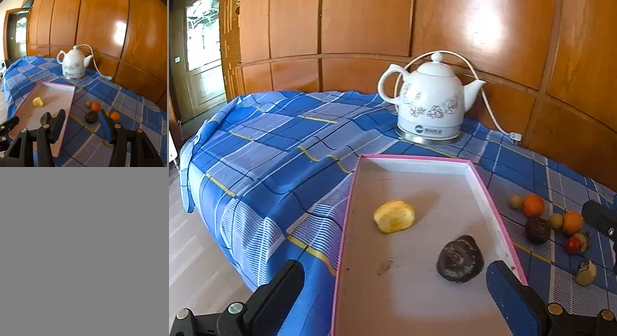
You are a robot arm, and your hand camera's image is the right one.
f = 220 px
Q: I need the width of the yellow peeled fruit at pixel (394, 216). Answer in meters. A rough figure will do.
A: 0.05 meters.
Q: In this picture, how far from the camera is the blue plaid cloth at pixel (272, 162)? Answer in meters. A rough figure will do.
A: 0.38 meters.
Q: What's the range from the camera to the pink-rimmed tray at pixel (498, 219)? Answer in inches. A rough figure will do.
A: 10 inches.
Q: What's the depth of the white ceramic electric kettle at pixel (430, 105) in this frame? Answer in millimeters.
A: 404 millimeters.
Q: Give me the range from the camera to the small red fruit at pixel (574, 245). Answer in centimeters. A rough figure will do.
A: 24 centimeters.
